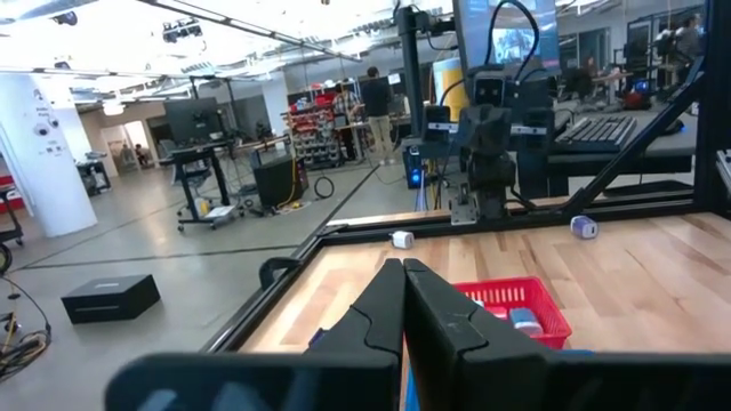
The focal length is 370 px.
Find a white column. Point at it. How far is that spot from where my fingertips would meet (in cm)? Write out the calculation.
Where the fingertips would meet: pixel (403, 273), depth ≈ 11.0 cm
White column: pixel (275, 86), depth ≈ 518.7 cm
Forward = object depth - fingertip depth = 518.7 - 11.0 = 507.7 cm
Right of the fingertips ≈ -131.8 cm
Down from the fingertips ≈ -174.6 cm
Distance = √(forward² + right² + down²) = √(507.7² + (-131.8)² + (-174.6)²) = 552.8 cm
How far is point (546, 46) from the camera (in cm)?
134.0
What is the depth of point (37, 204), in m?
4.291
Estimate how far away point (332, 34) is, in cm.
502.2
